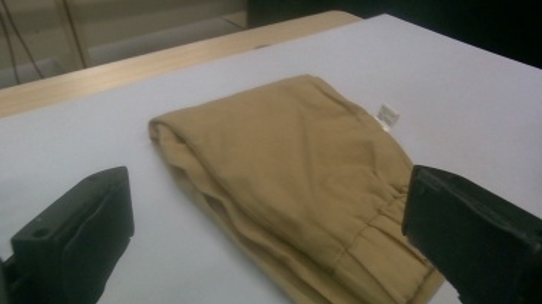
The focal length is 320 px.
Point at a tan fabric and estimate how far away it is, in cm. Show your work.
Position in the image: (284, 159)
Opposite edges: (223, 98), (425, 303)
Apparent span = √((425 − 223)² + (303 − 98)²) = 288 px
Actual span ≈ 21.6 cm
Depth = focal length × actual span ÷ apparent span = 320 × 21.6 ÷ 288 = 24.0 cm
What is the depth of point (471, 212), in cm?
6.9
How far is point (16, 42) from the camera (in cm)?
113.9
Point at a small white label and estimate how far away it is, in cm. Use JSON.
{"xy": [387, 116], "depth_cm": 26.6}
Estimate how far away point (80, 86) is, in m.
0.38
